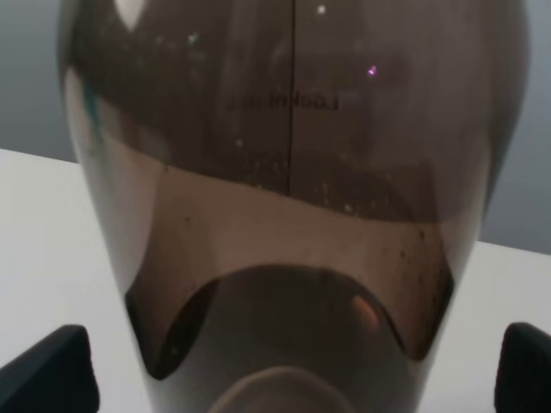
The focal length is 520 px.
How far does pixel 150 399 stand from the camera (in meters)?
0.233

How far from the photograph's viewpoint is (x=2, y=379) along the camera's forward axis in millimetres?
92

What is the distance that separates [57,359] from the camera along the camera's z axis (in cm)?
10.2

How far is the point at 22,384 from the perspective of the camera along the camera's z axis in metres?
0.091

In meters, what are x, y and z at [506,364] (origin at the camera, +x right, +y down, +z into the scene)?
(0.049, 0.033, 0.113)

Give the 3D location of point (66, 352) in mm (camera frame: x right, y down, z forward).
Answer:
(-42, 29, 105)

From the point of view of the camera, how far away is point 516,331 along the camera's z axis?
110mm

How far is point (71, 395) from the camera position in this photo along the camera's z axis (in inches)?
4.24

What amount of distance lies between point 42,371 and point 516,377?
0.092 meters

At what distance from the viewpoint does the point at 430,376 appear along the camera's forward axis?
250 mm

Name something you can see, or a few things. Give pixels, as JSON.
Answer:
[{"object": "bottle", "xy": [293, 173]}]

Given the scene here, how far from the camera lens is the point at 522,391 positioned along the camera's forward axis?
0.347ft
